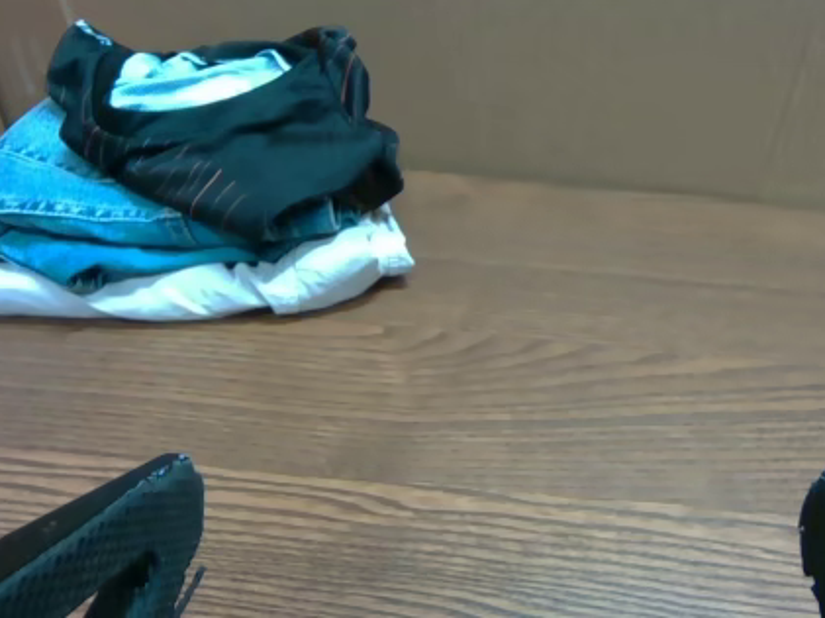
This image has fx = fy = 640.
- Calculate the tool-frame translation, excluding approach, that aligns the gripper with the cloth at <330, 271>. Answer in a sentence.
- It's 11.0 centimeters to the left and 10.4 centimeters down in the gripper's frame.
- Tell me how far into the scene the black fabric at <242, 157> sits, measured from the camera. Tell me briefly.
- Looks like 38.2 centimeters.
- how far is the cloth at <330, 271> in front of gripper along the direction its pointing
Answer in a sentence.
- It's 28.2 centimeters.
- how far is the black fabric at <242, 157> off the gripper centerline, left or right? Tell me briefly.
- Estimate: 16.0 centimeters to the left.
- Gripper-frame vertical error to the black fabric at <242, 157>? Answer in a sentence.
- Move the gripper 3.7 centimeters down.
